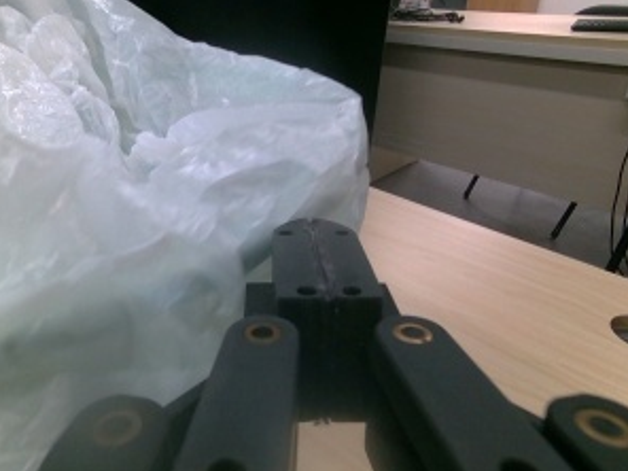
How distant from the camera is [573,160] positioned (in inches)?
59.27

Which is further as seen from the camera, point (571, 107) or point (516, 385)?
point (571, 107)

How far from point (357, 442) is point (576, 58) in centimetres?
142.3

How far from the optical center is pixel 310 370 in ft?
0.27

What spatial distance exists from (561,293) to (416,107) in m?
1.41

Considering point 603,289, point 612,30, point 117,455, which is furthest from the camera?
point 612,30

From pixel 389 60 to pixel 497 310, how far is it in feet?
4.99

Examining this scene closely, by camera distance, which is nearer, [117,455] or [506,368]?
[117,455]

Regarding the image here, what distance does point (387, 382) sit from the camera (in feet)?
0.22

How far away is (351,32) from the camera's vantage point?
1.45 m

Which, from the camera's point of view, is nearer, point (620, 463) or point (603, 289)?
point (620, 463)

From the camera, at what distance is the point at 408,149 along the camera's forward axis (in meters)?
1.90

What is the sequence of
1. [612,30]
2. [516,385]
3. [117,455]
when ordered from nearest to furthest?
[117,455] → [516,385] → [612,30]

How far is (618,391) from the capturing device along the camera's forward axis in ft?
1.29

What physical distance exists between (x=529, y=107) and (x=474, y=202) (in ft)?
2.06

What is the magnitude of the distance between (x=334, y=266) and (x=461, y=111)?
5.690ft

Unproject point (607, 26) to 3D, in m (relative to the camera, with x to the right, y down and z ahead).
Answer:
(0.882, -0.633, 1.464)

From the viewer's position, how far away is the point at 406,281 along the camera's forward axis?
0.52m

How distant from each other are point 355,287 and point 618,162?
161.8 centimetres

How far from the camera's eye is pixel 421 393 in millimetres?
60

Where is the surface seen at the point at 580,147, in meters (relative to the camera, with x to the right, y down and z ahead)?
(0.807, -0.270, 1.479)

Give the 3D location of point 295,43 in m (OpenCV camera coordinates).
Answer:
(-0.061, -0.620, 1.476)

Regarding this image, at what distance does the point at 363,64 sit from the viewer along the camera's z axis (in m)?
1.49
